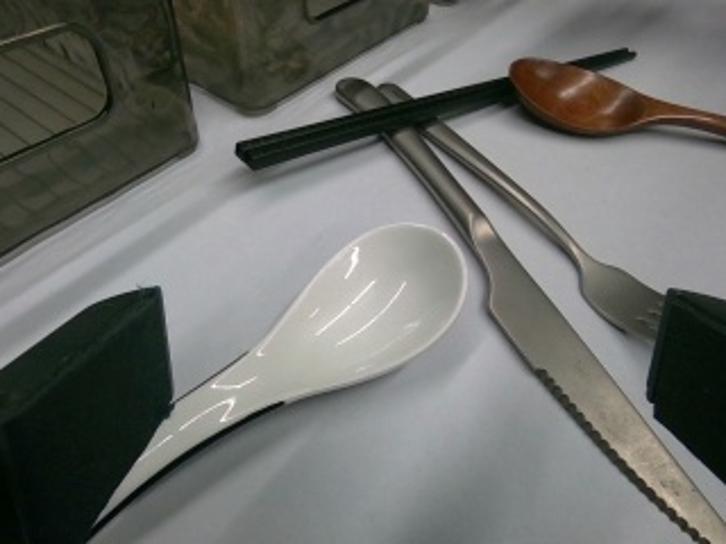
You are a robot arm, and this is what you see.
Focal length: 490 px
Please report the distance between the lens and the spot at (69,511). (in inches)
It's about 2.4 in away.
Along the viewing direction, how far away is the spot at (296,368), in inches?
Roughly 5.4 in from the viewpoint.
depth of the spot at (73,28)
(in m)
Somewhere near 0.142 m.
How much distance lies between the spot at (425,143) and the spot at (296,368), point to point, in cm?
It comes to 11.9 cm.
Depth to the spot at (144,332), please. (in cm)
7.7 cm or so.
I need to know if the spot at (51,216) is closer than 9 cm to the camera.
No.
